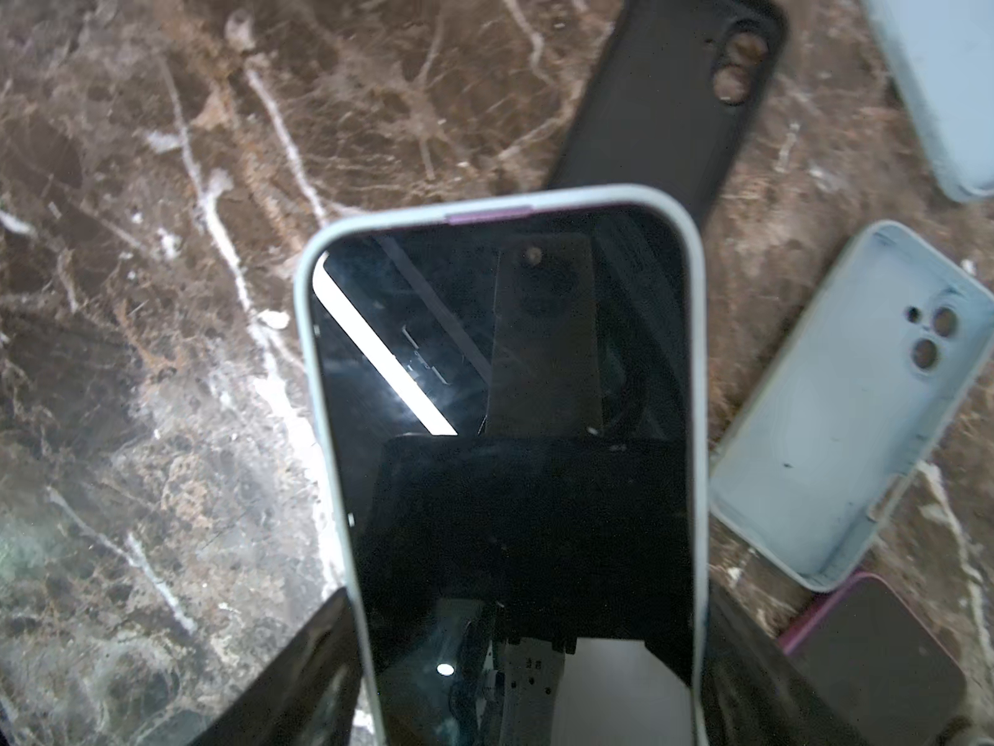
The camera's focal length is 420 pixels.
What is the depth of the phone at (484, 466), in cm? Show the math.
True span: about 7.3 cm
Edges: (328, 469), (706, 463)
Span in pixels = sqrt((706 - 328)^2 + (469 - 463)^2) = 378 px
Depth = focal length * true span / span in pixels = 420 * 7.3 / 378 = 8.1 cm
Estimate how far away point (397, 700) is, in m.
0.091
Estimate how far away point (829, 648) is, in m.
0.182
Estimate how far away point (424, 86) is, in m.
0.187
